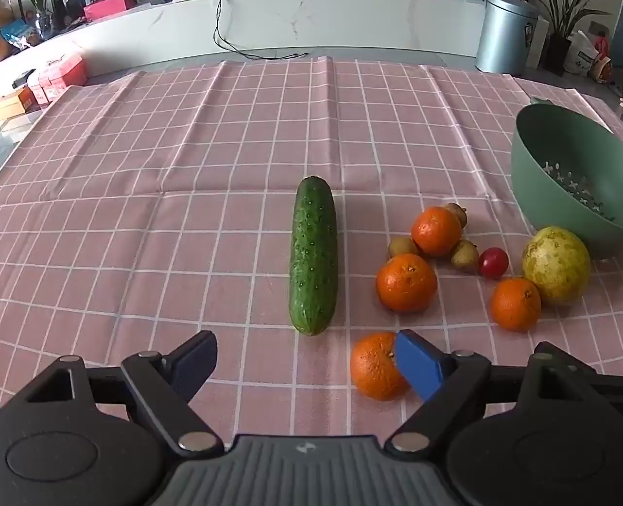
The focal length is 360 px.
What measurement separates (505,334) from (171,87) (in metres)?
0.58

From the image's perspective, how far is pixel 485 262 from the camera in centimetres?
28.4

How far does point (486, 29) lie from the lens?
1291 millimetres

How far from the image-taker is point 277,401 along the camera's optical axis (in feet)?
0.79

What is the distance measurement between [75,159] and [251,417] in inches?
16.63

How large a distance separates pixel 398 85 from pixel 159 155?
360 mm

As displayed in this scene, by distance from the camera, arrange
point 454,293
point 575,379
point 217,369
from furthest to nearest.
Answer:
point 454,293 > point 217,369 > point 575,379

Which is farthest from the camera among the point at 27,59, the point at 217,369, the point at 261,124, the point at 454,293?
the point at 27,59

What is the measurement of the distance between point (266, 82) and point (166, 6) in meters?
1.35

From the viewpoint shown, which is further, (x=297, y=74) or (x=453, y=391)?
(x=297, y=74)

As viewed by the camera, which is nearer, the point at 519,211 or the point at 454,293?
the point at 454,293

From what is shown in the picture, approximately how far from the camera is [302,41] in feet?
4.98

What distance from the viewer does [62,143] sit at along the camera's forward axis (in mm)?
453

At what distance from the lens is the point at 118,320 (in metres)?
0.28

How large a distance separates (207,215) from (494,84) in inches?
20.61

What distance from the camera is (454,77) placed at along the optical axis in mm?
528

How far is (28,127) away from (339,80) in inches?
70.15

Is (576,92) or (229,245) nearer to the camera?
(229,245)

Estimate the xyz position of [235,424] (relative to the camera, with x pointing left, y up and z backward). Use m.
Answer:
(0.053, -0.120, -0.229)

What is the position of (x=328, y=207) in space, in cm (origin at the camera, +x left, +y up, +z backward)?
(-1.4, 3.9, -30.6)

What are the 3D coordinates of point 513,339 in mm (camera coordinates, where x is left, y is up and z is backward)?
(-166, -71, -258)

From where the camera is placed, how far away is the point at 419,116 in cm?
44.7

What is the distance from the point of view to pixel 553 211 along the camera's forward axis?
0.27 metres
